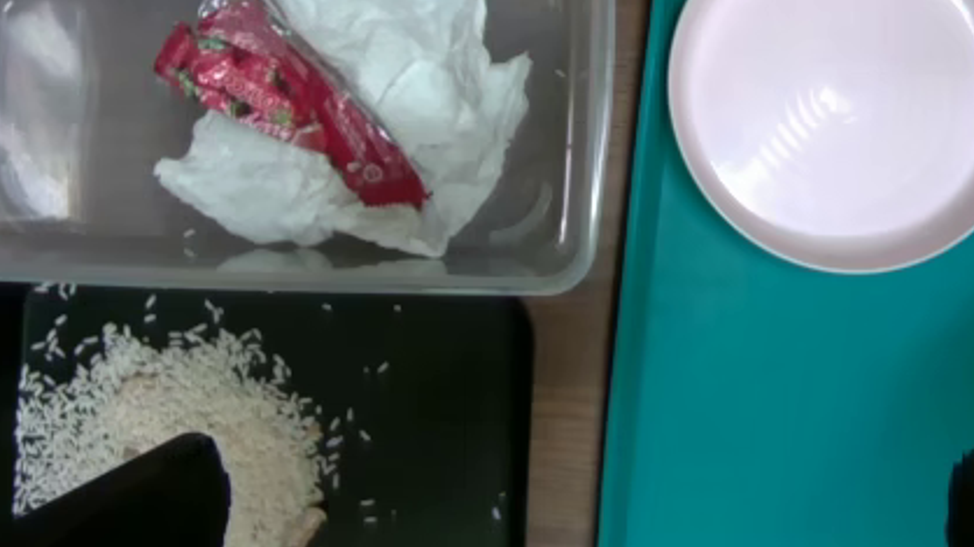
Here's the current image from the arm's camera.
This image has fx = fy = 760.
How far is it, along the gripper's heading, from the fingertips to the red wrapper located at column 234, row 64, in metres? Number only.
0.268
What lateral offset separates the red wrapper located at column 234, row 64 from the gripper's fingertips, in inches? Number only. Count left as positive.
6.5
